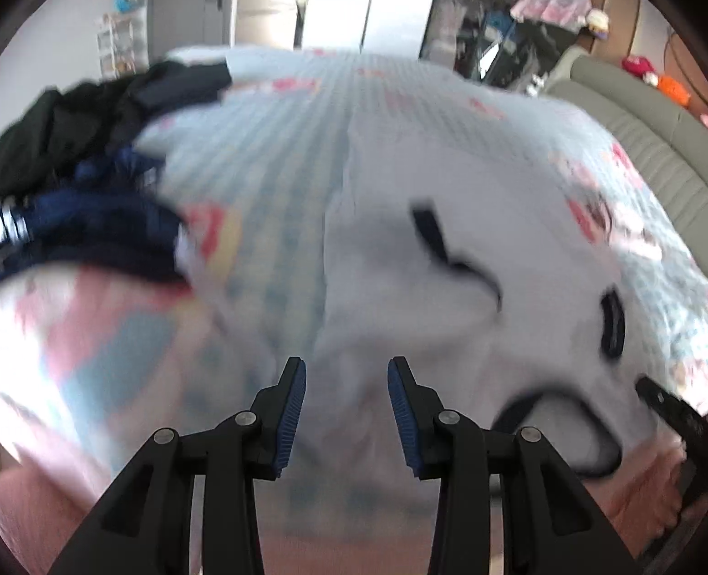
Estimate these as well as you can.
Question: The bed near (282, 141) is less than 200 millimeters from camera, true?
Answer: No

Question: From where this photo was taken, how far away is the spot at pixel (188, 158)? Report lengths in mm.
Answer: 255

Question: please estimate depth for the white shirt near (442, 282)
Report lengths in mm.
Answer: 178

Question: How far is the navy-trimmed neckline near (556, 428) from the bed near (282, 141)? Report lengths in mm.
Answer: 392

Question: Would the spot at pixel (203, 154) be farther from the viewpoint than the navy-trimmed neckline near (556, 428)?
Answer: Yes

Question: which is nearer, the spot at pixel (307, 455) or the spot at pixel (282, 423)
Answer: spot at pixel (282, 423)

Question: Could you estimate how far the spot at pixel (249, 379) is from the camera? Report lengths in mm.
Answer: 130

Question: distance from camera to the spot at pixel (155, 343)? Report lengths in mm.
Answer: 108

